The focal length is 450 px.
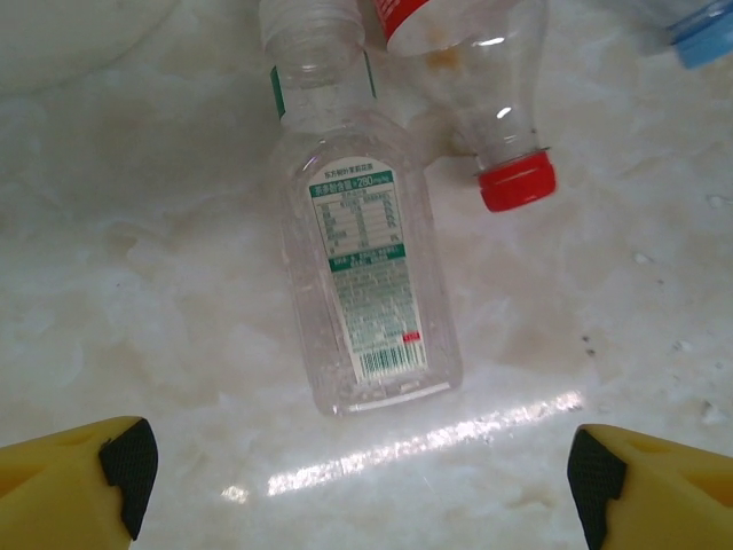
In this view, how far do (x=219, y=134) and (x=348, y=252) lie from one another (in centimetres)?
9.7

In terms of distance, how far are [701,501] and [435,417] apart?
16.8 centimetres

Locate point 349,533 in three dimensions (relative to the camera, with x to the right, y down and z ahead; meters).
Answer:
(-0.004, 0.127, 0.224)

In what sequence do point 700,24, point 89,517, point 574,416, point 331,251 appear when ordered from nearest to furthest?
point 89,517
point 331,251
point 700,24
point 574,416

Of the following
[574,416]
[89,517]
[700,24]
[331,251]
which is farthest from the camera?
[574,416]

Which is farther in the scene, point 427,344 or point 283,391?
point 283,391

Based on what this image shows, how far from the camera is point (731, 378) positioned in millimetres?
242

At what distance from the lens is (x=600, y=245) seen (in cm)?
22.8

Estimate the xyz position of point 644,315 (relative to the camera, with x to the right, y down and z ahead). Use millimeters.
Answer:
(149, 19, 234)

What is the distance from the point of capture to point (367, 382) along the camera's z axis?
0.157 metres

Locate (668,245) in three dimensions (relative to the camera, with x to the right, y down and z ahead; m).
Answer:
(0.161, -0.017, 0.233)

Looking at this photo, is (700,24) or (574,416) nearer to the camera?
(700,24)

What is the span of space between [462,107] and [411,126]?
0.025 metres

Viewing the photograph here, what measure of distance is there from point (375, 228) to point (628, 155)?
157mm

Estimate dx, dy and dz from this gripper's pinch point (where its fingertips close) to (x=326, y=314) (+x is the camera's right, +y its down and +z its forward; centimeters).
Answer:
(-1.2, -2.2, 6.2)

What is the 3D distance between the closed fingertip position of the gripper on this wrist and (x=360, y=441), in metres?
0.136

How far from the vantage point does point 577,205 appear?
0.226 meters

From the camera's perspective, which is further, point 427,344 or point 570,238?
point 570,238

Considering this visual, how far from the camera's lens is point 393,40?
7.05 inches

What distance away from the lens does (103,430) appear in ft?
0.272

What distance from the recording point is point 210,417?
0.697 feet

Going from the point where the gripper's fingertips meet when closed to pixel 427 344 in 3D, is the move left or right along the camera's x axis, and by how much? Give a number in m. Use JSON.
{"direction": "right", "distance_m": 0.023}

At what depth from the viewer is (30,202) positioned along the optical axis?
19.7 centimetres

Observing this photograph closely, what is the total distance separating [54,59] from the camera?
0.175 meters

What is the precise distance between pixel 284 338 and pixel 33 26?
0.150 meters

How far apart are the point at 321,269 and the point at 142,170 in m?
0.107

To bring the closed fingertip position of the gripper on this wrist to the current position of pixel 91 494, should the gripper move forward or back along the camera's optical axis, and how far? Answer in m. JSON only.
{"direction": "back", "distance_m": 0.020}
